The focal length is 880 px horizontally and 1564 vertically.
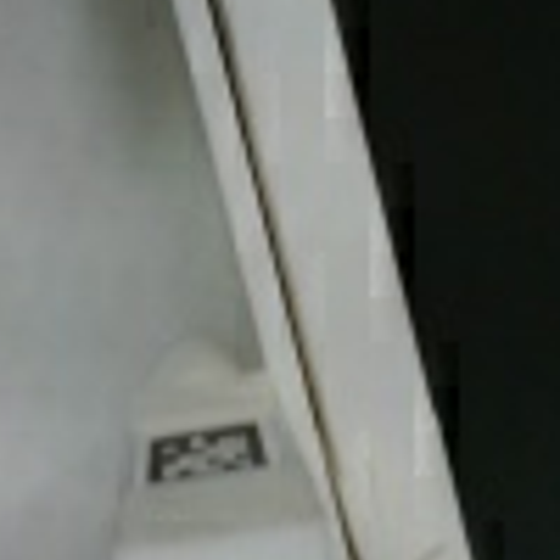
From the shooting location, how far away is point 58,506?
0.701 ft

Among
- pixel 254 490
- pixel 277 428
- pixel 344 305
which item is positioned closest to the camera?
pixel 254 490

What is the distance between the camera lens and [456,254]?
222 millimetres

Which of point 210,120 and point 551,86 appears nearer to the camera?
point 210,120

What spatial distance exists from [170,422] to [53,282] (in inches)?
1.93

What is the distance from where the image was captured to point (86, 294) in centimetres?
21.1

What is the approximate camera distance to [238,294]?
0.215m

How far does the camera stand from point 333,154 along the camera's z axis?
0.621 feet

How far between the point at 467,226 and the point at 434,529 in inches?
1.80

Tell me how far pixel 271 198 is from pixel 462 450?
0.066 meters

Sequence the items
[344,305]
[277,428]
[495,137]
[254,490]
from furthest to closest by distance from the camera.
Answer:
[495,137]
[344,305]
[277,428]
[254,490]

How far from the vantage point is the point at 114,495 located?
21.5 centimetres

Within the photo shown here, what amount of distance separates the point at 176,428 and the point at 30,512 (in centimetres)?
5.8

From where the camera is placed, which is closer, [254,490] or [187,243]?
[254,490]

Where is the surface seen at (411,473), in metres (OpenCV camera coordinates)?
(0.028, 0.023, 0.197)

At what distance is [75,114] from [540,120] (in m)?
0.111

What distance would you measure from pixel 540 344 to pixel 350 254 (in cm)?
6.0

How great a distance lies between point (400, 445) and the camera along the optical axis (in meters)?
0.196

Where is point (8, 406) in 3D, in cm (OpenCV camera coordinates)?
(-6.6, 1.8, 21.0)

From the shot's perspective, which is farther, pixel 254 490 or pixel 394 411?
pixel 394 411

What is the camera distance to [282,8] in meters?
0.186

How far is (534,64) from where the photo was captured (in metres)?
0.221

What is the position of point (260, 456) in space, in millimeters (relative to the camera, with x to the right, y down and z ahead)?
(-4, 17, 157)
